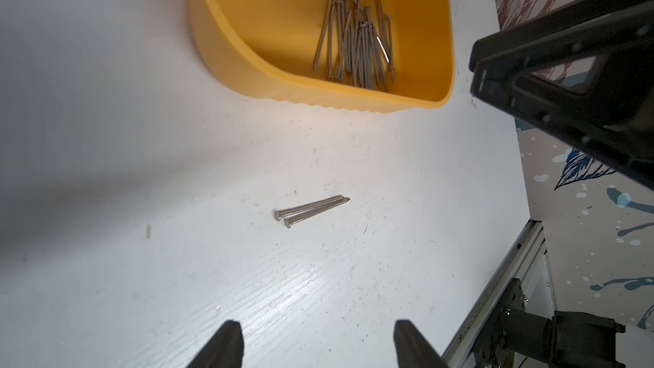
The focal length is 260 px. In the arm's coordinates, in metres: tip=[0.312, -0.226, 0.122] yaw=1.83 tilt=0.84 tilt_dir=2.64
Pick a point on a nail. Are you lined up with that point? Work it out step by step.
Nail: pixel (291, 220)
Spot straight below the gripper: (227, 275)
Offset right in the picture ≈ 0.051 m
Offset up in the picture ≈ 0.035 m
Picture right, in the arm's axes = (cos(yaw), sin(yaw)) = (cos(1.83), sin(1.83)) = (-0.256, 0.967)
Picture up, in the arm's axes = (-sin(yaw), cos(yaw)) = (-0.967, -0.256)
Move = offset right × picture right + offset up × picture up = 0.051 × (-0.256, 0.967) + 0.035 × (-0.967, -0.256) = (-0.047, 0.040) m
New position = tip + move = (0.312, -0.226) + (-0.047, 0.040) = (0.265, -0.186) m
Distance to move = √((-0.047)² + 0.040²) = 0.062 m
Lined up (within 0.02 m)? 0.062 ≥ 0.02, so no
